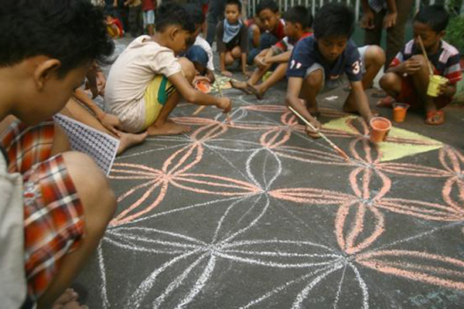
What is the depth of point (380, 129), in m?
2.506
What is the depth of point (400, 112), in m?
2.998
